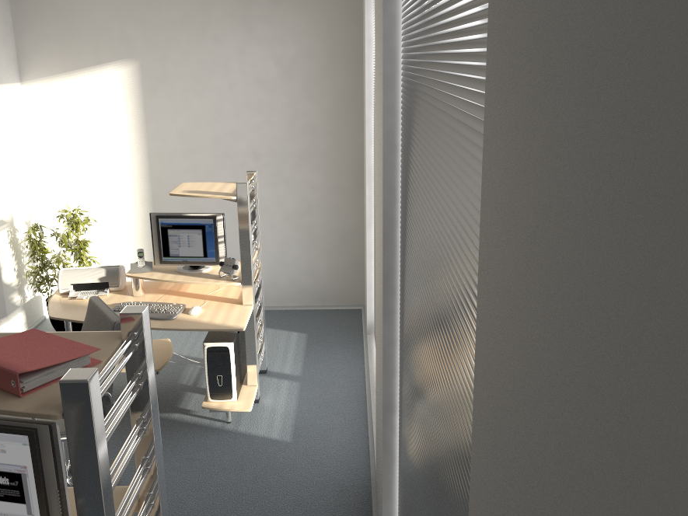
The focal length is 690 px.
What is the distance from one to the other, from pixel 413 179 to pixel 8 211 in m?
4.83

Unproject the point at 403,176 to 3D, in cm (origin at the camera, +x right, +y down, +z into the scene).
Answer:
(22, -30, 252)

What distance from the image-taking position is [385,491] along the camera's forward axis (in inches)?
121

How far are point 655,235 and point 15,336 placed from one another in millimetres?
2196

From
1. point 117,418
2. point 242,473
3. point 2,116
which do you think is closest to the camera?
point 117,418

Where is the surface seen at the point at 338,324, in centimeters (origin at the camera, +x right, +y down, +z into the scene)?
(-5, 60, 626)

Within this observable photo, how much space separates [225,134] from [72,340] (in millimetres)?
4314

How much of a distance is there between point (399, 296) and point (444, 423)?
1.34 m

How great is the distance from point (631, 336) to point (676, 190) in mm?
76

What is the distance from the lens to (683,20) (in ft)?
0.83

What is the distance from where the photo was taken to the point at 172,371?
5377 millimetres

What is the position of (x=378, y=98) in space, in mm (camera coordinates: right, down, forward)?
(149, -679, 2914)

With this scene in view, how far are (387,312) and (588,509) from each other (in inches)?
96.8

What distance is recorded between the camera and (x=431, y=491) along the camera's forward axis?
172 centimetres

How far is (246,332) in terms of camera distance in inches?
186

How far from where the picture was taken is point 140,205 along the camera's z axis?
6.39 metres

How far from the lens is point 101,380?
75.2 inches

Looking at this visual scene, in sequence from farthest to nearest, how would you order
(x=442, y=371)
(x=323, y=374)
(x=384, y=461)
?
(x=323, y=374) > (x=384, y=461) > (x=442, y=371)

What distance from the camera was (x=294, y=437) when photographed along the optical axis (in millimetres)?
4430

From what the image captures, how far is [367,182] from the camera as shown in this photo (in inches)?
217

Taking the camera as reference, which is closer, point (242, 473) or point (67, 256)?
point (242, 473)

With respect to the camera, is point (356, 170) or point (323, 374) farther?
point (356, 170)

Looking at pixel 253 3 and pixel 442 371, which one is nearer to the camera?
pixel 442 371
